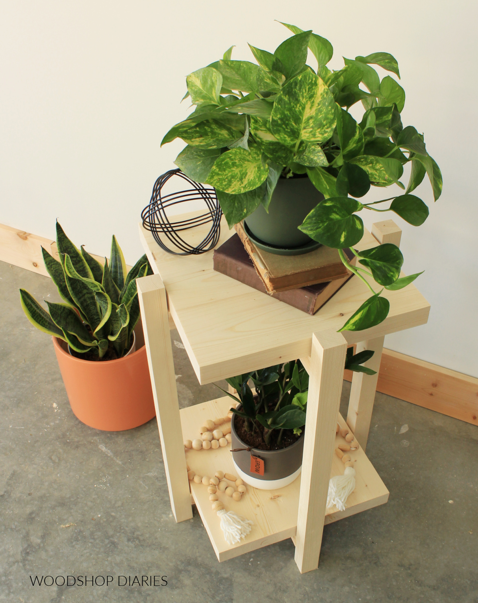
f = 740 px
Hey, how wide's the terracotta planter at x=107, y=389 (centimeters)? Don't use digits.
twenty-four centimetres

Do you know how wide the white tassel at x=341, y=488 is (centimeters)? Don't use digits.
five centimetres

Please estimate how far the worn book cover at x=249, y=277 lies from the wooden bead garland at x=220, y=478. Report lengths in centimeters. Don't use digits.
fifty-one centimetres

Before I do anything, I need to know how wide the worn book cover at x=249, y=277 is. Report lengths in centimeters. Don't use digits.
fifteen centimetres

Tell me the actual length of the white tassel at x=341, y=488. Report lengths in centimeters. Don't use digits.
ten centimetres

What's the z-distance of the terracotta planter at x=107, y=389 from the camera (centimeters)? Don't use digits.
one hundred sixty-eight centimetres

